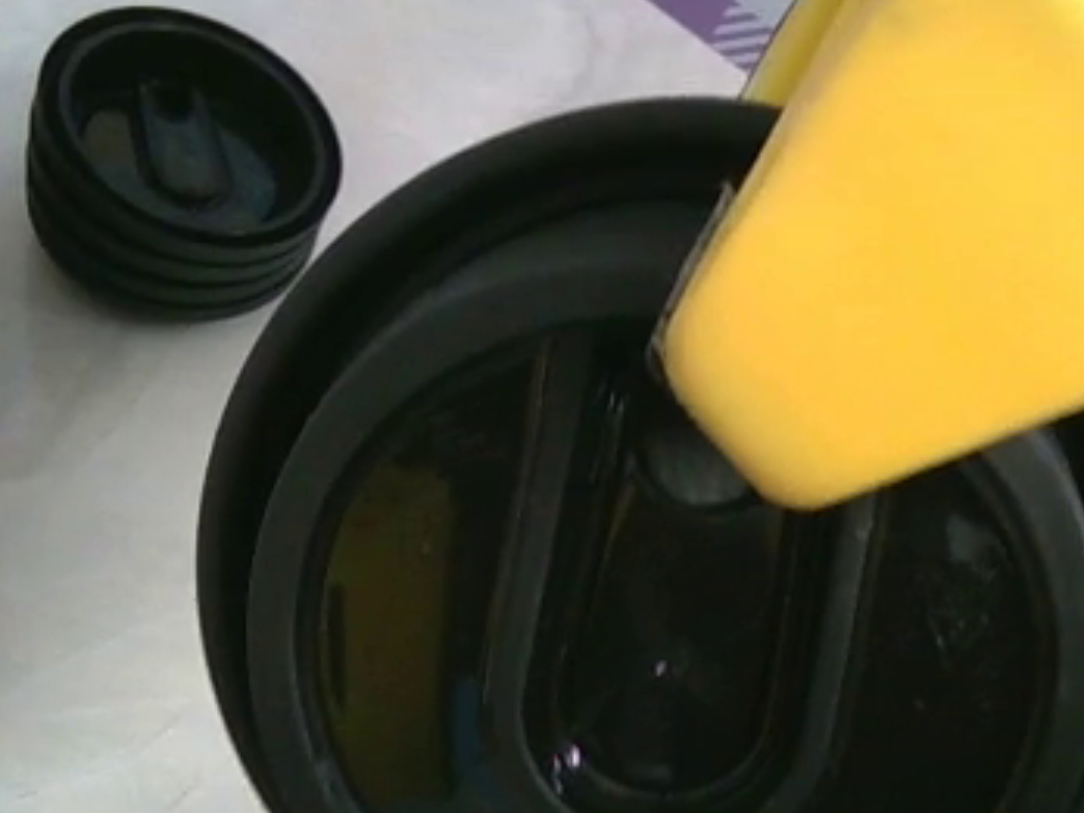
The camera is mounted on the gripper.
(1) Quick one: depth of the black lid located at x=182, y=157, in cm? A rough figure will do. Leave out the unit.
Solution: 38
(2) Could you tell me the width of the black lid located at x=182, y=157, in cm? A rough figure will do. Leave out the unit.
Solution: 9
